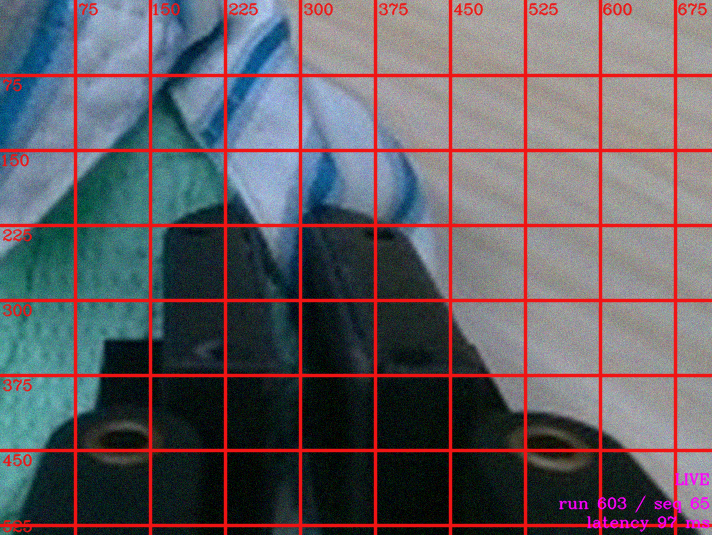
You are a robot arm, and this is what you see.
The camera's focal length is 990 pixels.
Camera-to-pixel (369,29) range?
about 6.4 inches
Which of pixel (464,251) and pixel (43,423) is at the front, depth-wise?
pixel (43,423)
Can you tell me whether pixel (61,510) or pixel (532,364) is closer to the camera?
pixel (61,510)
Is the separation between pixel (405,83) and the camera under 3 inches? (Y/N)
N
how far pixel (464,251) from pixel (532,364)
about 0.7 inches
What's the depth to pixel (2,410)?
about 4.2 inches
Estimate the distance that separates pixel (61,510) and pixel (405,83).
about 4.3 inches
